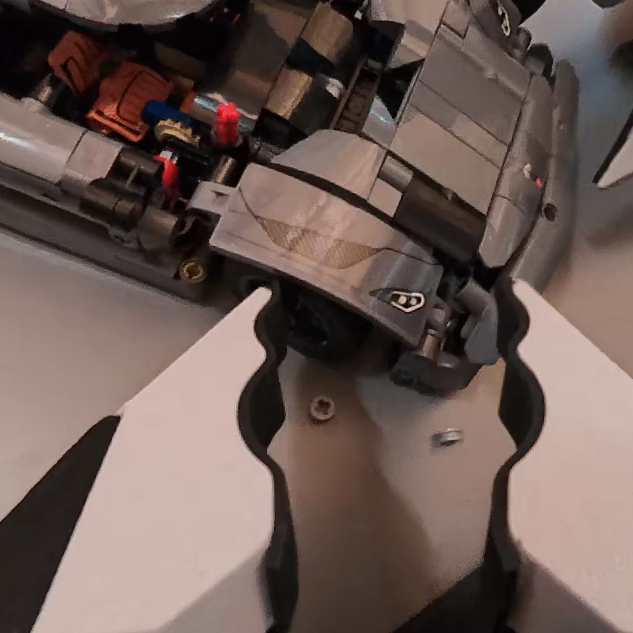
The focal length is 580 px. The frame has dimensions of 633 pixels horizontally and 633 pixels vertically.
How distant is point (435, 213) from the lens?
0.145 metres

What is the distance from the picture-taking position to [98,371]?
0.563ft

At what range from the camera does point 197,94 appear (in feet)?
0.478

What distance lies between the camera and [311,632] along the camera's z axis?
0.504 ft

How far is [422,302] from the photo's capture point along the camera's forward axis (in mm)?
143

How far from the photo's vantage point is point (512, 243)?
15.2 cm

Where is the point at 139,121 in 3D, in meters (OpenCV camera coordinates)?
(-0.041, -0.046, 0.150)

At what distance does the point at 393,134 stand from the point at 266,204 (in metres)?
0.038

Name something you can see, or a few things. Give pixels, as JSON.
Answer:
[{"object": "grey lego car", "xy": [165, 42]}]

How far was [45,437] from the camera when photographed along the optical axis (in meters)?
0.164

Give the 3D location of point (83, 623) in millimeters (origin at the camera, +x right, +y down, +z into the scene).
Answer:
(-24, 33, 65)

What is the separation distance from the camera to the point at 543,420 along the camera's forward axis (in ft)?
0.279
